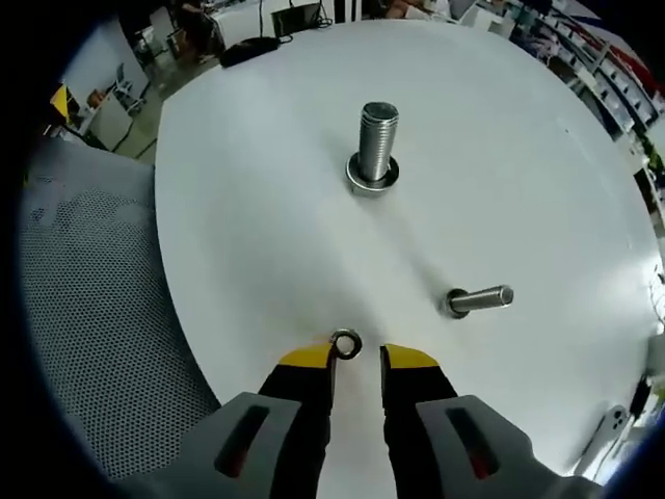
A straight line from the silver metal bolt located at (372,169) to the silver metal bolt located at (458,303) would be 3.8 inches long.
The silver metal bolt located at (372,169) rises 2.7 inches from the table.
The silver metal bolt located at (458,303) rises 2.5 inches from the table.
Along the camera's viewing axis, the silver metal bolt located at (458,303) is 4.6 inches out.
